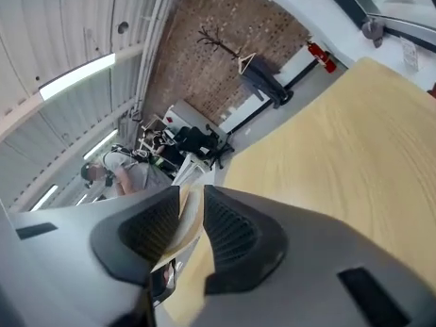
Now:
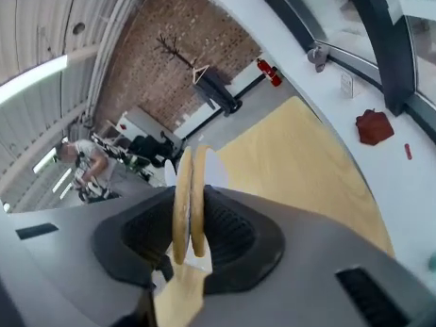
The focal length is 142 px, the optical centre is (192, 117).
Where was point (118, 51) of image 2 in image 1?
[162, 48]
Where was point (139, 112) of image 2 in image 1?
[184, 106]
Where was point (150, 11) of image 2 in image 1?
[189, 6]
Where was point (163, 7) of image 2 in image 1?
[202, 0]
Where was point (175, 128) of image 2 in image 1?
[220, 122]
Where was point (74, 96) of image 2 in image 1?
[123, 92]
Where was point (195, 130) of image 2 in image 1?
[242, 123]
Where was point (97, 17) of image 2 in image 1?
[139, 17]
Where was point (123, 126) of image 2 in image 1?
[169, 119]
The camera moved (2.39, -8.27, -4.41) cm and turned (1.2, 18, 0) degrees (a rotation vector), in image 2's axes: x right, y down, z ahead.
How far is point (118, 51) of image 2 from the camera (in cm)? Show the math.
In image 1: (162, 48)
Lens distortion: too large to triangulate
Estimated depth ~ 267.5 cm
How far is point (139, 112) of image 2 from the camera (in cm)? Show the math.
In image 1: (184, 106)
Lens distortion: small
Corrected for the turn = (184, 106) rotated by (-1.2, -18, 0) degrees = (137, 108)
Shift in y = 108 - 112 = -4 px, too small to triangulate
Estimated depth ~ 324.1 cm
